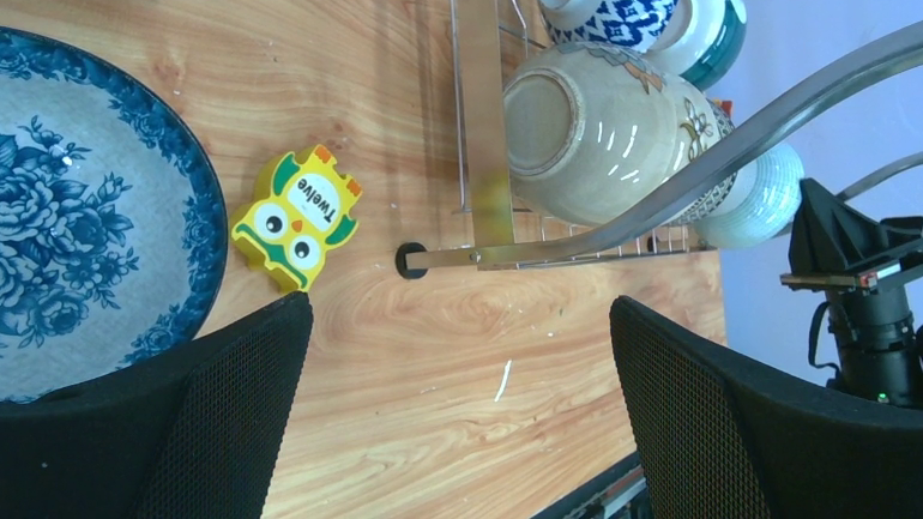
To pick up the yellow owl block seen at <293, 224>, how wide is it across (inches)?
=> 2.6 in
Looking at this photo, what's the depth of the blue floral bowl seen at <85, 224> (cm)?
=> 19.5 cm
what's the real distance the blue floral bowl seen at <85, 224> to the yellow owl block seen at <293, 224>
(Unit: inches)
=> 3.3 in
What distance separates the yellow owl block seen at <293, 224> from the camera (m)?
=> 0.253 m
